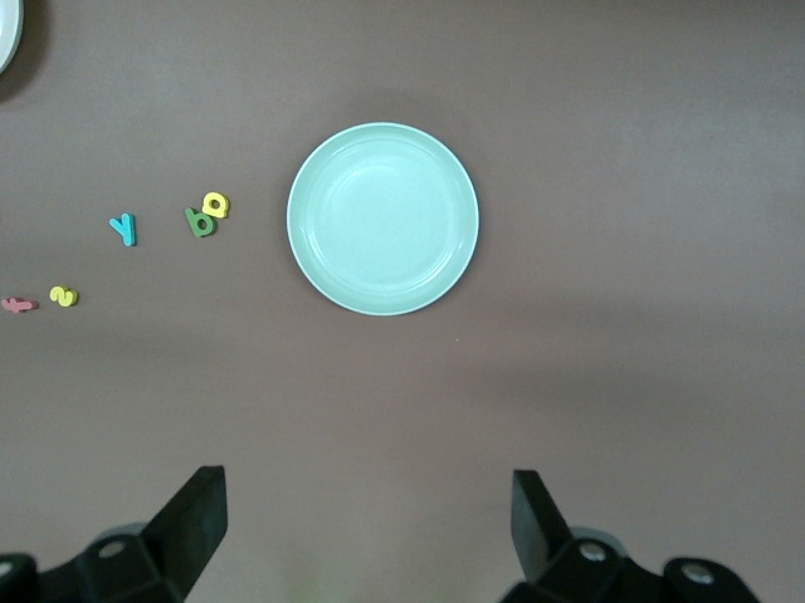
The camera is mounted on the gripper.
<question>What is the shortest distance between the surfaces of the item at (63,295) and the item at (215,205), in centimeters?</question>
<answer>17.9</answer>
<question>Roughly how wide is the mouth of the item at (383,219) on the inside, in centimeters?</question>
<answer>18.7</answer>
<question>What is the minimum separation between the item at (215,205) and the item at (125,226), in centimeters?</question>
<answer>7.8</answer>
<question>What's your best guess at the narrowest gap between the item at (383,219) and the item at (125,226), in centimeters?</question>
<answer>17.5</answer>
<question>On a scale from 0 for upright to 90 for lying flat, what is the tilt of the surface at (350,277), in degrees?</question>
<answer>82</answer>
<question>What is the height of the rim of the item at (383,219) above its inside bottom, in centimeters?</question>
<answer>1.5</answer>
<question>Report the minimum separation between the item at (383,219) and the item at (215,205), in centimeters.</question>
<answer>6.9</answer>
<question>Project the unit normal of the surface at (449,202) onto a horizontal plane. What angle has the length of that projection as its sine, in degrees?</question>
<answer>15</answer>
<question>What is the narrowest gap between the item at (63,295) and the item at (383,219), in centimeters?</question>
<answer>25.9</answer>
